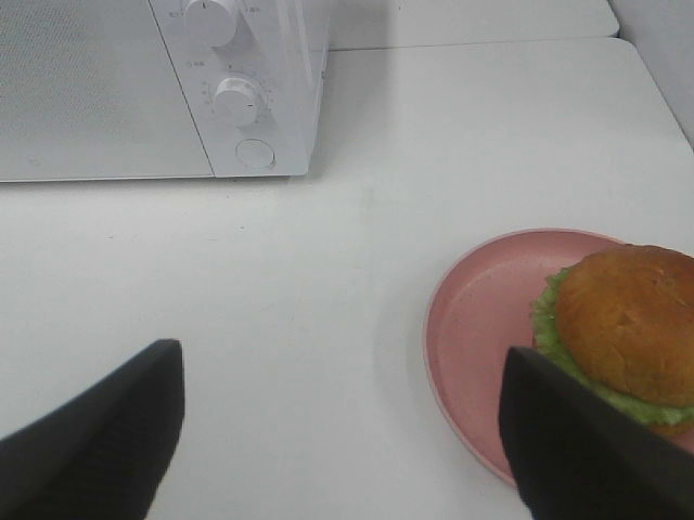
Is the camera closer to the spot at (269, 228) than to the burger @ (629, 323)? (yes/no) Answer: no
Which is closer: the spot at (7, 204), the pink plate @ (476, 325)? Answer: The pink plate @ (476, 325).
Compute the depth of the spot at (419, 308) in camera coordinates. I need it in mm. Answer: About 425 millimetres from the camera.
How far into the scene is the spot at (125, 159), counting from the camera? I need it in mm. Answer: I'd say 503 millimetres.
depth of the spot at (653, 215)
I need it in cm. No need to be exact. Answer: It's 47 centimetres away.
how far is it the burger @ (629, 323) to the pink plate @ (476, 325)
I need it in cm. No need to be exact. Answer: Around 13 centimetres, point to point.
